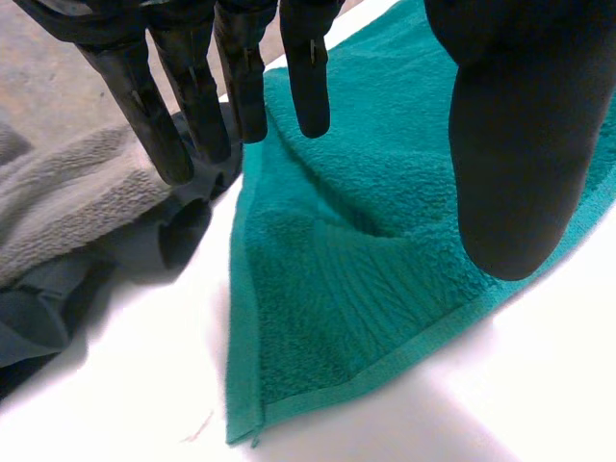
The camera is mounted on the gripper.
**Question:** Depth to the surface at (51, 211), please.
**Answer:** About 21.8 centimeters.

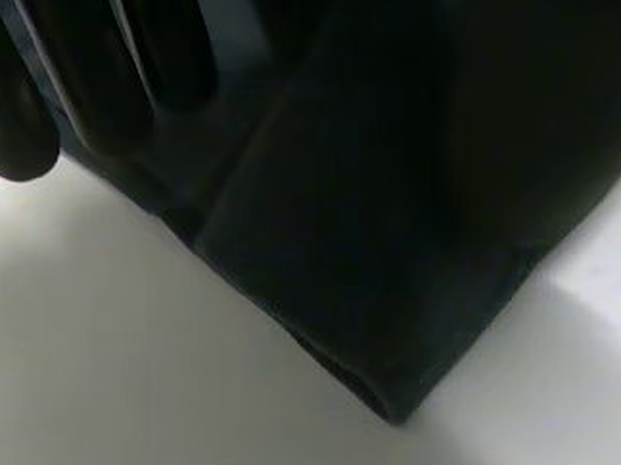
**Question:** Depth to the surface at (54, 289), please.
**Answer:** About 16.8 centimeters.

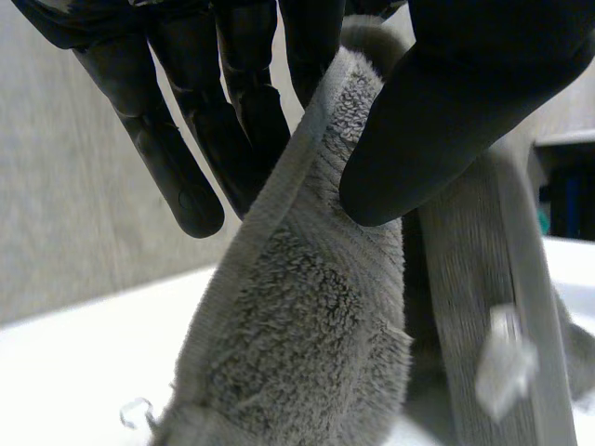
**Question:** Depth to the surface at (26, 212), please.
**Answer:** About 57.0 centimeters.

